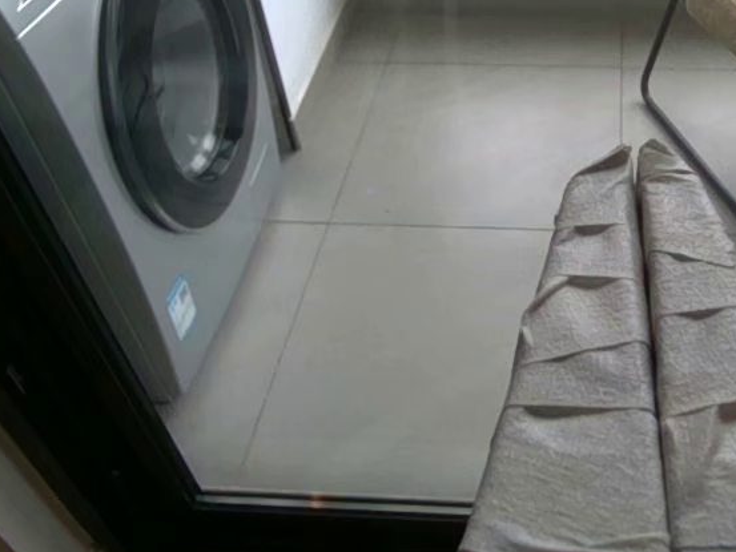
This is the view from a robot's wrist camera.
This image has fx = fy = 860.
| line length the washing machine at (x=108, y=55) to the spot at pixel (x=292, y=216) | 0.57 metres |
| more distant of the washing machine at (x=108, y=55) / the spot at pixel (x=292, y=216) | the spot at pixel (x=292, y=216) |
| the spot at pixel (x=336, y=256) / the spot at pixel (x=402, y=338) distance | 0.21 metres |
